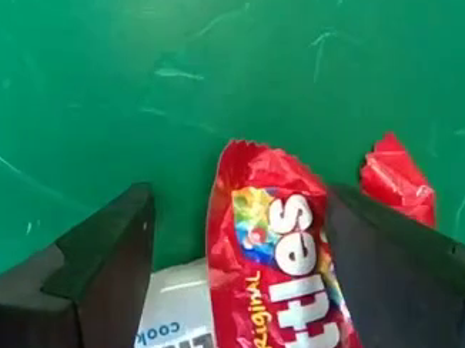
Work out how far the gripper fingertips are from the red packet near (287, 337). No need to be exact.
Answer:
approximately 3 cm
